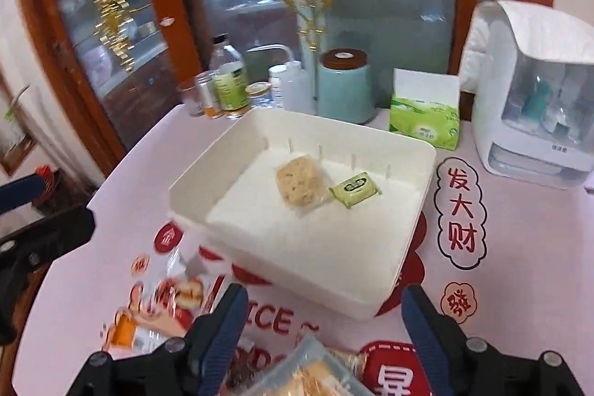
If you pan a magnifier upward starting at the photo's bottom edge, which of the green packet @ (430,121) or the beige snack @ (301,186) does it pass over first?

The beige snack

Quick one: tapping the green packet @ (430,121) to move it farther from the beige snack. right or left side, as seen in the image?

Left

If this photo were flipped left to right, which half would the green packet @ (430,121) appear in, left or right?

Left

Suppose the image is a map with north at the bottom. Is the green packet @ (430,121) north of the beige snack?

No

